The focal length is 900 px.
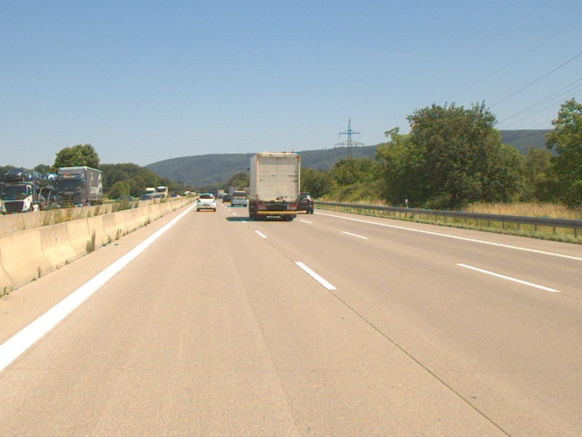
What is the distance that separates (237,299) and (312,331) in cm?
314

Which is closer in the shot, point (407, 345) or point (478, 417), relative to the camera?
point (478, 417)

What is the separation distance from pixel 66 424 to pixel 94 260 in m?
14.8

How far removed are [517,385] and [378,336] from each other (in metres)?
2.69

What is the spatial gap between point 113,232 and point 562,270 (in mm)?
15410

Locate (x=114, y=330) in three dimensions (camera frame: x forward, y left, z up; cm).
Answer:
(1015, 199, -121)

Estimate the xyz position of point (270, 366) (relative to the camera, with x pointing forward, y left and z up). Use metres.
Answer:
(8.10, 0.19, -1.25)

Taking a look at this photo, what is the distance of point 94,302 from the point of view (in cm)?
1268

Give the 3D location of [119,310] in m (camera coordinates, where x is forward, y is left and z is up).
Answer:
(11.97, 2.29, -1.16)

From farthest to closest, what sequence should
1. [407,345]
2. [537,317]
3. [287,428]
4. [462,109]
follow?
[462,109], [537,317], [407,345], [287,428]

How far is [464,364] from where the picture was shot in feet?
27.8

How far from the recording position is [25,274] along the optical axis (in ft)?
48.9

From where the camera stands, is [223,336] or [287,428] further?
[223,336]

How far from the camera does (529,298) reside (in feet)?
46.2

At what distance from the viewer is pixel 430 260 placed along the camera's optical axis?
21804 mm

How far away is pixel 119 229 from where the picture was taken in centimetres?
3192

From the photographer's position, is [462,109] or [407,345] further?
[462,109]

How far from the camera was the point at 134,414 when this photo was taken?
20.5 ft

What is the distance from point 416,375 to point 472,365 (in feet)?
2.70

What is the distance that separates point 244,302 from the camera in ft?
42.1

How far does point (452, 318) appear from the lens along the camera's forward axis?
1161 cm

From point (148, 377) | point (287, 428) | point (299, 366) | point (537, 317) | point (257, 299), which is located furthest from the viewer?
point (257, 299)

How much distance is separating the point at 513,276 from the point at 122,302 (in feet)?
28.0
